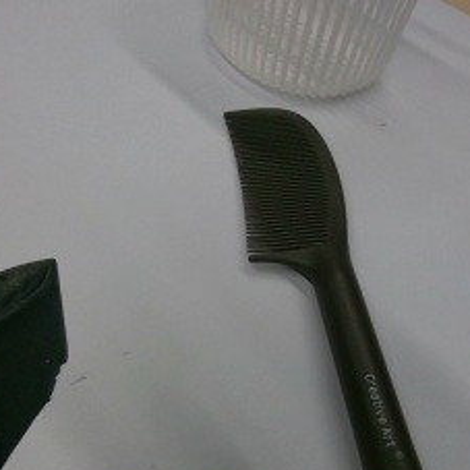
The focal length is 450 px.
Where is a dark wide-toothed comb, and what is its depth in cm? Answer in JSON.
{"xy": [290, 185], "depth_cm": 22.3}
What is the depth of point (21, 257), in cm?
19.3
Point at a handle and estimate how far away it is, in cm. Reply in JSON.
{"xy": [388, 460], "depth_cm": 14.5}
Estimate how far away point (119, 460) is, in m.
0.153
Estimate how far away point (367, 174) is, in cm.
24.1
